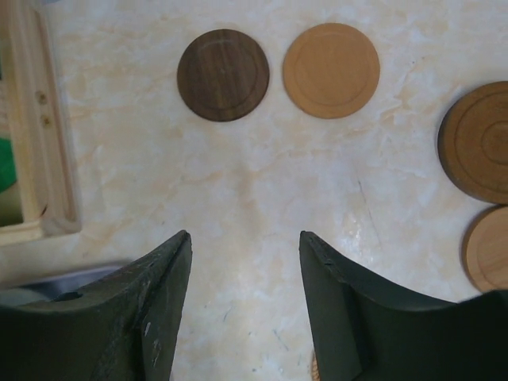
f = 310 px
Looking at the picture, what's the actual width of the thicker brown coaster at column 223, row 77 (inches)? Return JSON. Answer: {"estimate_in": 3.5}
Looking at the picture, what's the actual width of the light wooden coaster at column 330, row 67 (inches)? Return JSON. Answer: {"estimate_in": 3.5}
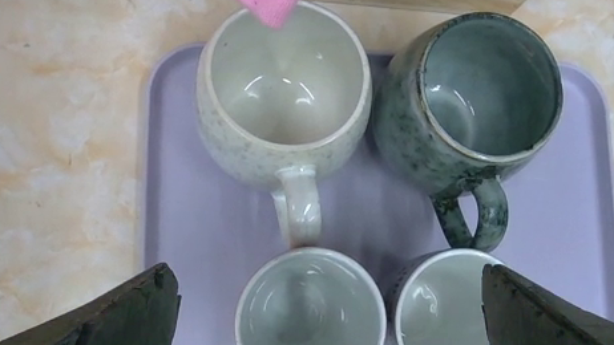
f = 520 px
Looking at the picture, what's the actual width of the pale speckled cup at column 283, row 94 (inches)? Return JSON. Answer: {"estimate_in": 3.3}
